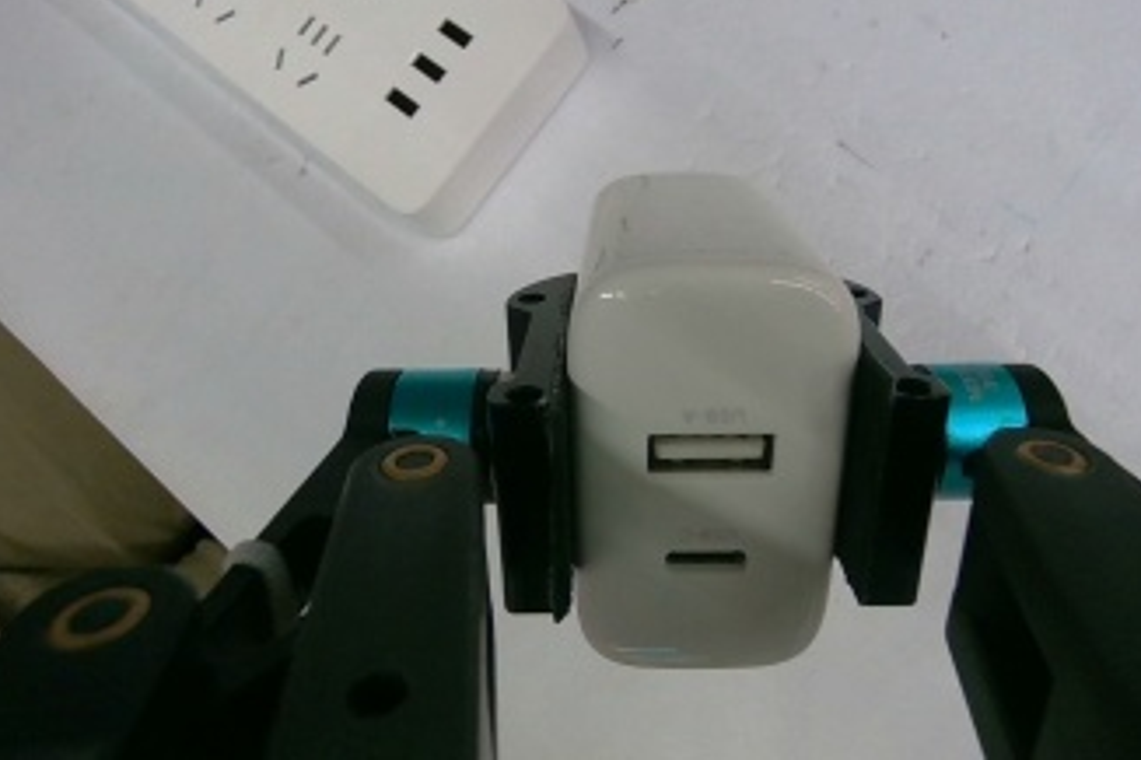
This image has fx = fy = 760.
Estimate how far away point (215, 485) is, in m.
0.271
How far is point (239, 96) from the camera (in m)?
0.289
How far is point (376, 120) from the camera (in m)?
0.246
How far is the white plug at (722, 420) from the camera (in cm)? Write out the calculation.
True size ≈ 3.1 cm
Endpoints: (575, 420), (845, 420)
Size in pixels = 845 - 575 = 270 px
Distance from the camera = focal length × true size / size in pixels = 760 × 3.1 / 270 = 8.7 cm
